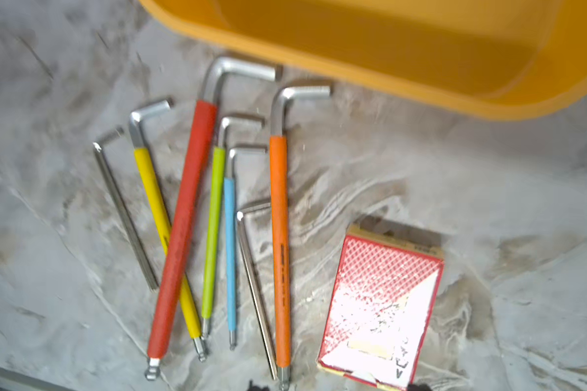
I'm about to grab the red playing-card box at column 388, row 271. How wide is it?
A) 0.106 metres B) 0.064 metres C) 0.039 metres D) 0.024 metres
B
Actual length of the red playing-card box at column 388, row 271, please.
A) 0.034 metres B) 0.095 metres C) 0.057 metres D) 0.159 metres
B
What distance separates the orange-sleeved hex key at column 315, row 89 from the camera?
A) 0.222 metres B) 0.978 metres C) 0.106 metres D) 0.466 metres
A
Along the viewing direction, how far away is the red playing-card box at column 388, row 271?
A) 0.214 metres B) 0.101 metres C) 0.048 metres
A
